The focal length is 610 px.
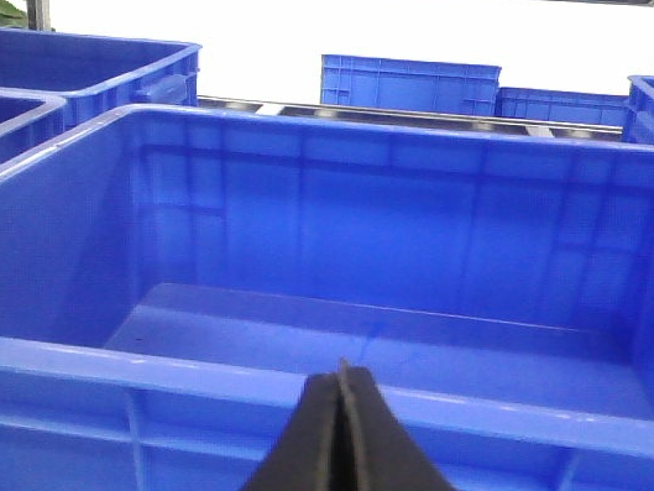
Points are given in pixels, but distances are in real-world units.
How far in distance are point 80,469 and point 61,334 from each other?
201 mm

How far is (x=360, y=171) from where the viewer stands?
0.477 m

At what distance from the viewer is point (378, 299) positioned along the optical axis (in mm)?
523

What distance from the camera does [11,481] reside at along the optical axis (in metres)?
0.225

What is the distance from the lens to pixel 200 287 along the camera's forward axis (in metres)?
0.541

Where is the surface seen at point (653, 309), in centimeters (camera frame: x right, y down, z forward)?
(23.7, 4.7, 44.6)

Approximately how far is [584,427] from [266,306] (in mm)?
365

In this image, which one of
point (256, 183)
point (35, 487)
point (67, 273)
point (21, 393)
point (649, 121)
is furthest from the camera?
point (649, 121)

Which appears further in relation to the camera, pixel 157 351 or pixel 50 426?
pixel 157 351

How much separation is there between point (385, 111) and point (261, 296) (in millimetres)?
696

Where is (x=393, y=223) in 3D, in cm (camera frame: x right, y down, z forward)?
(5.4, -1.8, 49.1)

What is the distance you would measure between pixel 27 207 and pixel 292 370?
0.209 m

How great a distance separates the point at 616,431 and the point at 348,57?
4.633 feet

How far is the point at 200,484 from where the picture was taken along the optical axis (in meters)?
0.214

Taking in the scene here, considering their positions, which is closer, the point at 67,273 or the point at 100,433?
the point at 100,433

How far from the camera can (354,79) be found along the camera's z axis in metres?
1.499

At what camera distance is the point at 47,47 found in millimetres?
809

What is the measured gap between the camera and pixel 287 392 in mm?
186

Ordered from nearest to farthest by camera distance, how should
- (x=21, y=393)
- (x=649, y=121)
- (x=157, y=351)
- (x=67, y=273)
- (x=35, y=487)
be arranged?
(x=21, y=393) < (x=35, y=487) < (x=67, y=273) < (x=157, y=351) < (x=649, y=121)

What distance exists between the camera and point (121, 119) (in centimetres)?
46.2

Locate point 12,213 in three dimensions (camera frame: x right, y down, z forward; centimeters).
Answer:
(-17.4, -1.8, 34.1)

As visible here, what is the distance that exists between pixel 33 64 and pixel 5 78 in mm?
49

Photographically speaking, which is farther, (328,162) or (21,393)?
(328,162)
